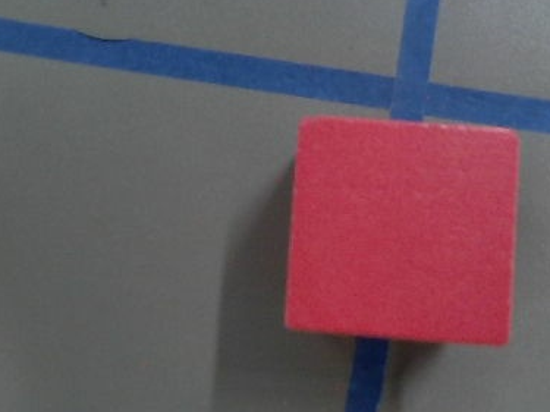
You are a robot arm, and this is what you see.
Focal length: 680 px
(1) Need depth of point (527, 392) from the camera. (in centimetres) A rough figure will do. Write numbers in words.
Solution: Twenty centimetres.
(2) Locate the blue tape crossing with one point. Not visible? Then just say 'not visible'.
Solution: (411, 96)
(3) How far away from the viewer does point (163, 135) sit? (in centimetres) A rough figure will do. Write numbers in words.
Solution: Twenty-one centimetres.
